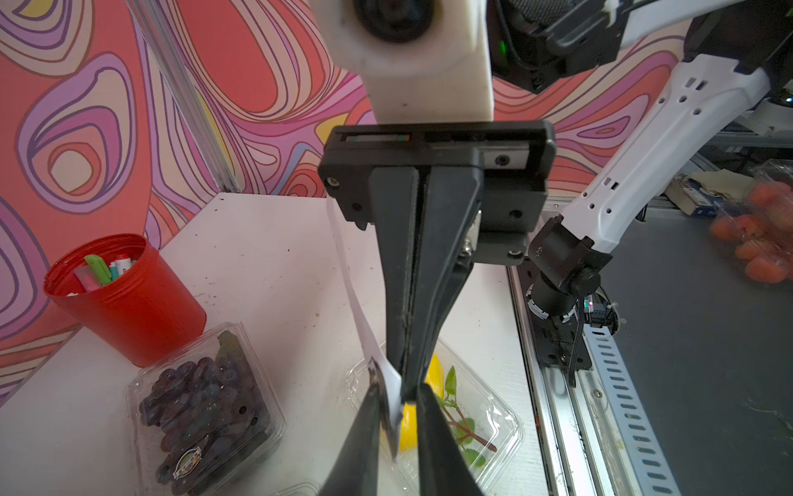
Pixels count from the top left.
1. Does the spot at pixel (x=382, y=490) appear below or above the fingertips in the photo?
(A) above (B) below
B
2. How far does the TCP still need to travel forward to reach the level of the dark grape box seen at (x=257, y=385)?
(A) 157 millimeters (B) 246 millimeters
A
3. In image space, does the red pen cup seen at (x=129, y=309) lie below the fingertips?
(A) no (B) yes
A
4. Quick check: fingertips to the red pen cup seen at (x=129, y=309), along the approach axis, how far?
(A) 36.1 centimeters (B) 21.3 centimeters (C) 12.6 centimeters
B
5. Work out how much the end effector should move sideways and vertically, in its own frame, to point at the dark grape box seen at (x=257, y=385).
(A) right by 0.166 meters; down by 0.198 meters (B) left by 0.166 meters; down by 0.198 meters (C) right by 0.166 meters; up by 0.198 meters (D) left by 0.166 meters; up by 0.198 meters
B
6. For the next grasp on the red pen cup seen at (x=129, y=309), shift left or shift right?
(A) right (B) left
B
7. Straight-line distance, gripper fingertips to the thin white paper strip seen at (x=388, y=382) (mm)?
10 millimeters.
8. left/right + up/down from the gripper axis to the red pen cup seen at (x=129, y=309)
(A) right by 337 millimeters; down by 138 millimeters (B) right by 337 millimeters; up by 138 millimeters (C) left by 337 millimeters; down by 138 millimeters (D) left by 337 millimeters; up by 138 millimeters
C
